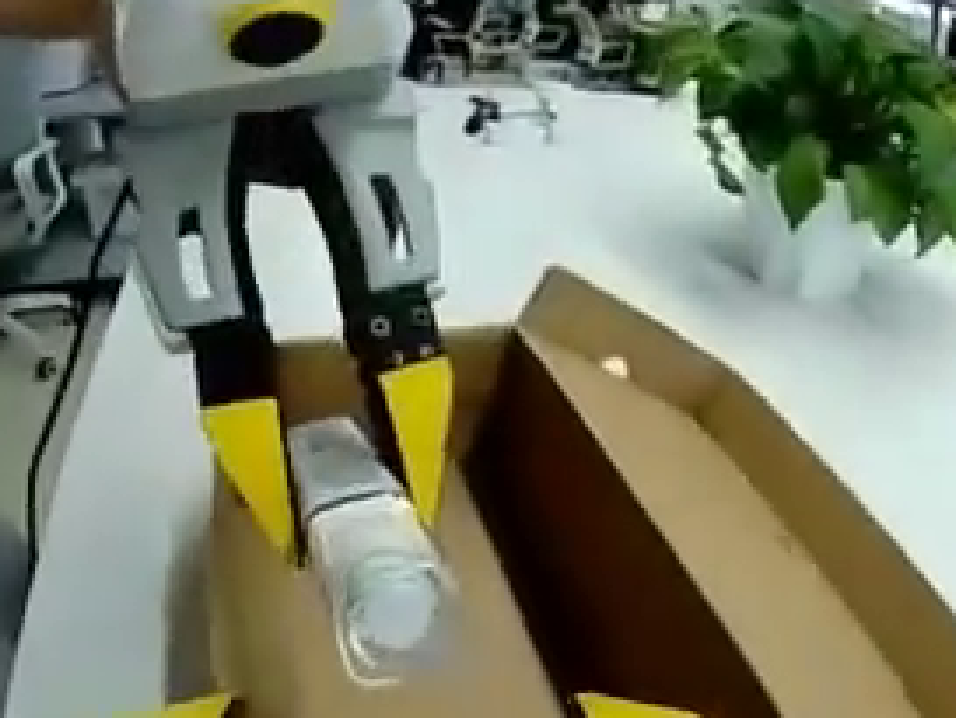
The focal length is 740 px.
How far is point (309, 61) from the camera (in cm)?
17.1
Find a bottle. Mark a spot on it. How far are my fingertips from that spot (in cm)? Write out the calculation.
Where the fingertips would meet: pixel (463, 684), depth ≈ 12.8 cm
Bottle: pixel (386, 590), depth ≈ 14.9 cm
Forward = object depth − fingertip depth = 14.9 − 12.8 = 2.1 cm
Right of the fingertips ≈ -1.4 cm
Down from the fingertips ≈ -1.2 cm
Distance = √(forward² + right² + down²) = √(2.1² + (-1.4)² + (-1.2)²) = 2.8 cm
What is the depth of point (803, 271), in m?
0.630
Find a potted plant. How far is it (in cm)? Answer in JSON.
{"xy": [856, 134], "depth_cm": 52.0}
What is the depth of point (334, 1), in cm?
15.1
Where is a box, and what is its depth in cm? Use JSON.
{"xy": [646, 537], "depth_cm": 25.6}
